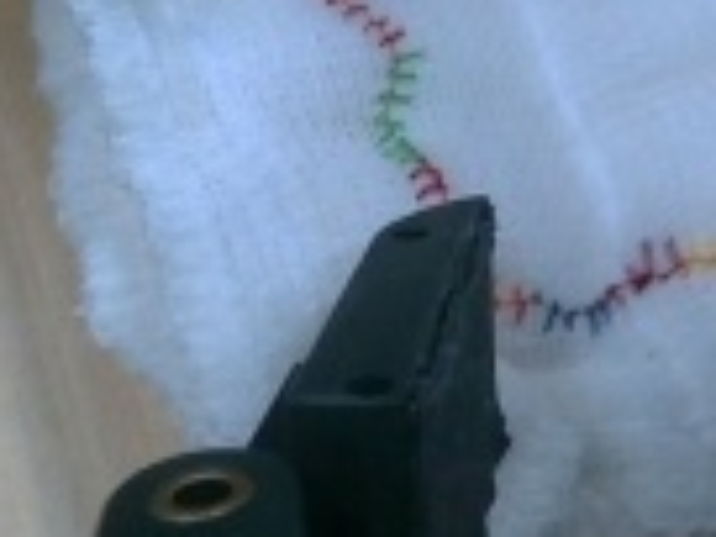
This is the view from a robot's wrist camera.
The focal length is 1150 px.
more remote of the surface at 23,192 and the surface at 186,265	surface at 23,192
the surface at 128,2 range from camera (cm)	14.0
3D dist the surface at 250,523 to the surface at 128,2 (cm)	8.8
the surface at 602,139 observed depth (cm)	12.5
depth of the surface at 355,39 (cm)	13.1
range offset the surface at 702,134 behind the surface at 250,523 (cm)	5.8
